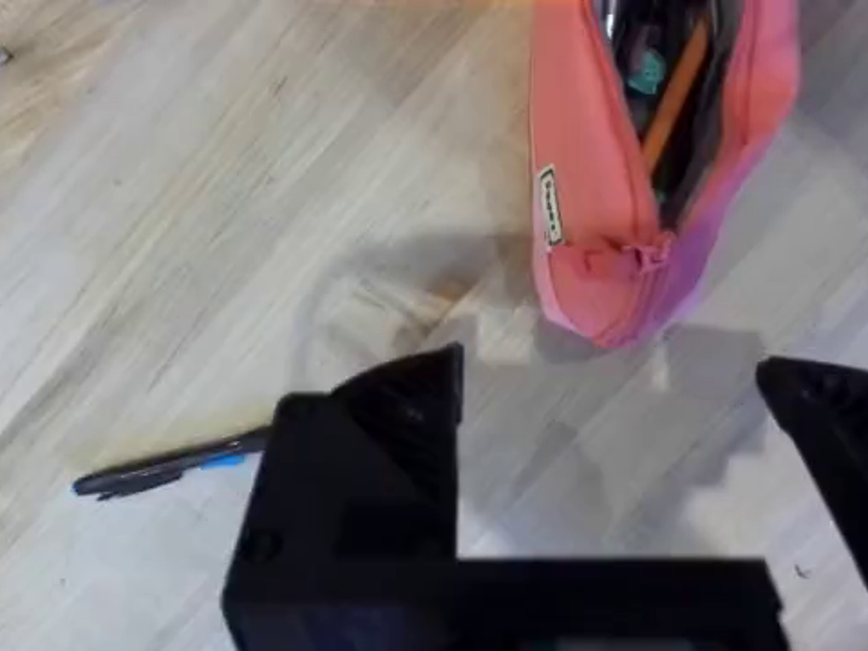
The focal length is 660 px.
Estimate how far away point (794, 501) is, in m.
0.33
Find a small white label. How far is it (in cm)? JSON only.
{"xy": [554, 232], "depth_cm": 29.4}
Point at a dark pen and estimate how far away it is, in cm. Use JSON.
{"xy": [140, 476], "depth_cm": 34.9}
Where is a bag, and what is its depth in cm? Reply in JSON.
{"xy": [626, 219], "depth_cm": 24.8}
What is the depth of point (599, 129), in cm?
24.8
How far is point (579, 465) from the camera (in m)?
0.34
